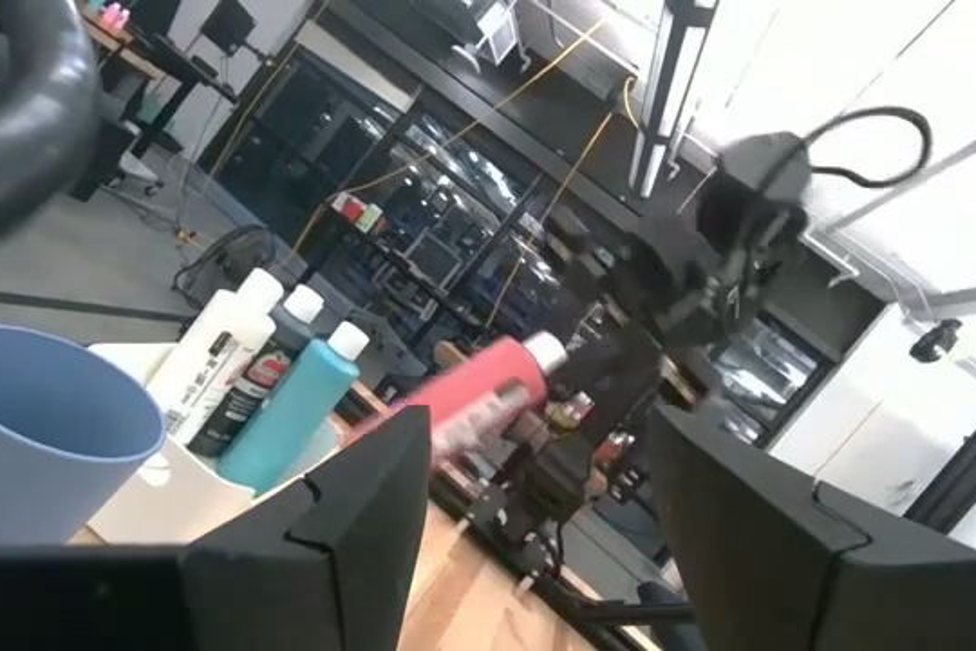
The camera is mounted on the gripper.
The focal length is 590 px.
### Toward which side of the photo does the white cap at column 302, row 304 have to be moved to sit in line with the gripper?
right

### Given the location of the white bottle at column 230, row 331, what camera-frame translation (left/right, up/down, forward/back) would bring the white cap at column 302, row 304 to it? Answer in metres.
0.027 left; 0.023 down; 0.074 back

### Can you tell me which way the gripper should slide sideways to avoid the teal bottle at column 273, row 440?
right

